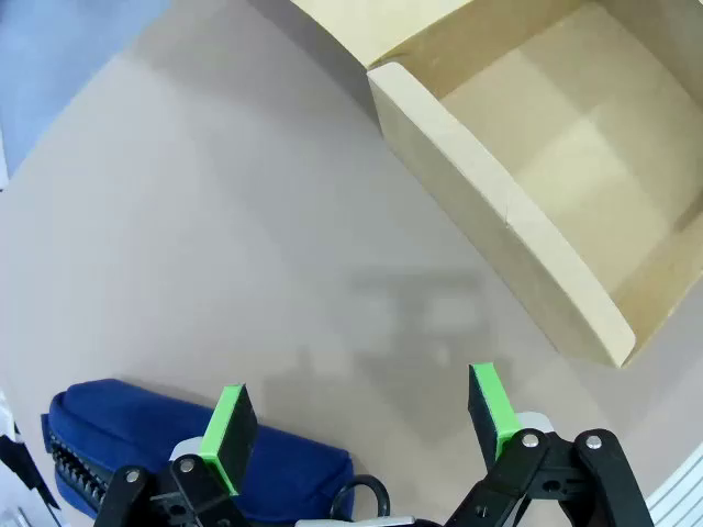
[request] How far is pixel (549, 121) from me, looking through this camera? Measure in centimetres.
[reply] 24.5 centimeters.
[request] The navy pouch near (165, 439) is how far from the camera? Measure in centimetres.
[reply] 19.7 centimeters.
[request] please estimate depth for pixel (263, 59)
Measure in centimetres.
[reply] 28.3 centimeters.
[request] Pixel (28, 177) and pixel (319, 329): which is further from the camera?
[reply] Pixel (28, 177).
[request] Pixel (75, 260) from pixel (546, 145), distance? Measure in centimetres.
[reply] 39.1 centimeters.
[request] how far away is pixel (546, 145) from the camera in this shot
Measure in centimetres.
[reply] 24.4 centimeters.
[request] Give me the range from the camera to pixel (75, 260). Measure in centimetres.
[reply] 29.3 centimeters.
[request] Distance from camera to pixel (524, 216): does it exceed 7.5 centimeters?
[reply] Yes.
